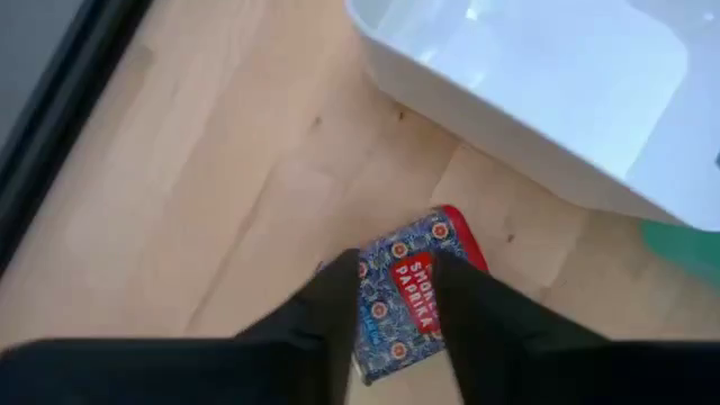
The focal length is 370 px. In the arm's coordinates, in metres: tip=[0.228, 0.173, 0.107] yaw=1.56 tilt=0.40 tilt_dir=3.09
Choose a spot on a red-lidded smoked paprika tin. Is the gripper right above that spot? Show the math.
Red-lidded smoked paprika tin: pixel (398, 338)
Spot straight below the gripper: (381, 252)
Offset right in the image ≈ 0.008 m
Offset up in the image ≈ -0.042 m
Image right, in the arm's axes = (cos(yaw), sin(yaw)) = (cos(1.56), sin(1.56)) = (0.011, 1.000)
Image up, in the arm's axes = (-sin(yaw), cos(yaw)) = (-1.000, 0.011)
Move = offset right × image right + offset up × image up = 0.008 × (0.011, 1.000) + (-0.042) × (-1.000, 0.011) = (0.042, 0.008) m
Target = tip + move = (0.228, 0.173) + (0.042, 0.008) = (0.270, 0.181) m
Length of the move = √(0.042² + 0.008²) = 0.043 m
Lined up (within 0.02 m)? 0.043 ≥ 0.02, so no
